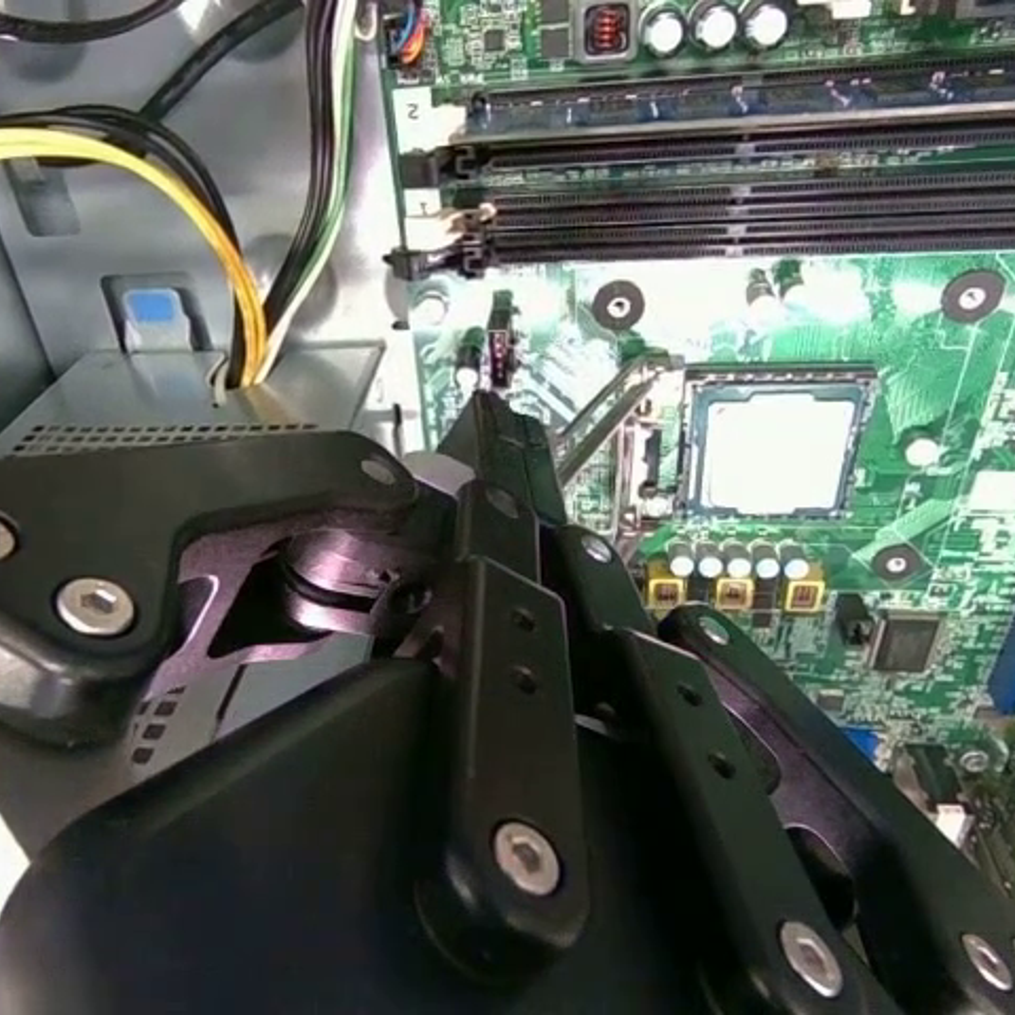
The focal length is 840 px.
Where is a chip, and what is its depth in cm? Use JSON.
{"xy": [906, 646], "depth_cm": 23.6}
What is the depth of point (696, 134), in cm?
16.1
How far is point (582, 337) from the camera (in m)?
0.200
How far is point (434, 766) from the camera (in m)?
0.073
